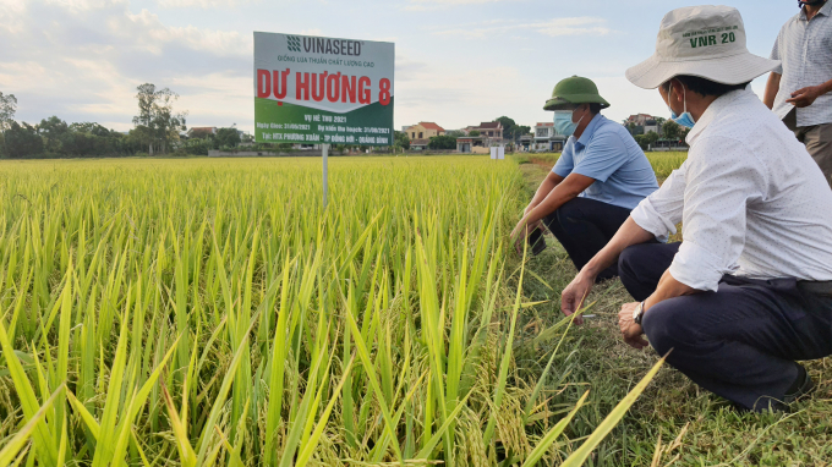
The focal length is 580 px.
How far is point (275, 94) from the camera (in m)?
2.982
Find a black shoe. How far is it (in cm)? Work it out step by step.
Position in the image: (788, 397)
Endpoints: (739, 412), (813, 382)
Span in the image = sqrt((813 - 739)^2 + (412 - 382)^2) = 80 px
True span: about 20.2 cm
Distance from the camera = focal length * true span / span in the image = 580 * 20.2 / 80 = 146.4 cm
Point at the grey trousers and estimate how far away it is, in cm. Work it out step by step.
Position in the image: (814, 142)
Endpoints: (792, 110), (831, 183)
Span in the image = sqrt((831 - 792)^2 + (183 - 110)^2) = 83 px
True span: about 35.6 cm
Distance from the camera = focal length * true span / span in the image = 580 * 35.6 / 83 = 248.8 cm
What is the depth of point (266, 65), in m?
2.931
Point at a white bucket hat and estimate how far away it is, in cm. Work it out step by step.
Position in the image: (701, 49)
Endpoints: (627, 71), (778, 61)
Span in the image = sqrt((778 - 627)^2 + (71 - 61)^2) = 151 px
True span: about 36.7 cm
Distance from the camera = focal length * true span / span in the image = 580 * 36.7 / 151 = 141.0 cm
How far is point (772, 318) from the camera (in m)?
1.424
